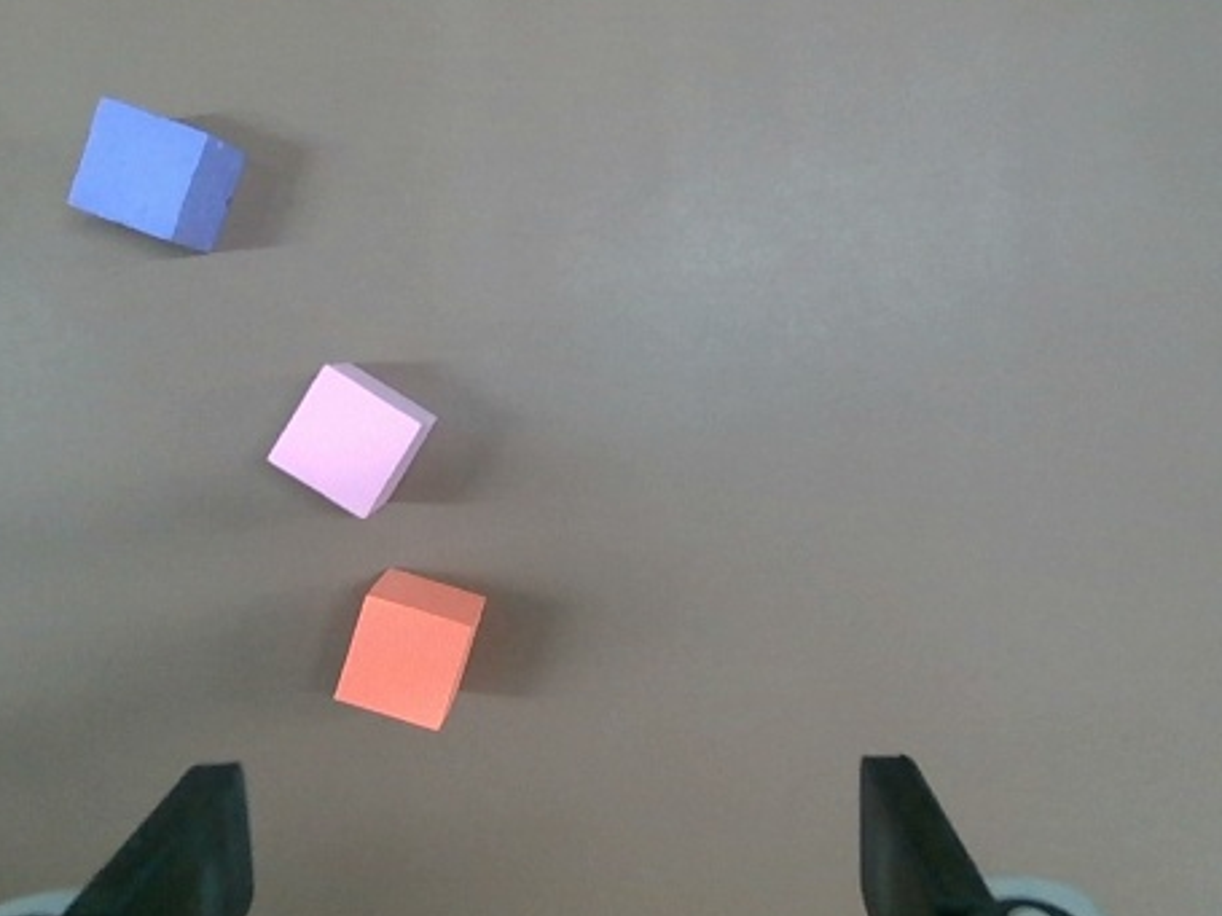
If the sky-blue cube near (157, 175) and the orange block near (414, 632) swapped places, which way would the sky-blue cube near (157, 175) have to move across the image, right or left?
right

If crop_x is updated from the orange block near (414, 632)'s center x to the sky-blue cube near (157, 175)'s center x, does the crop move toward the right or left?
left

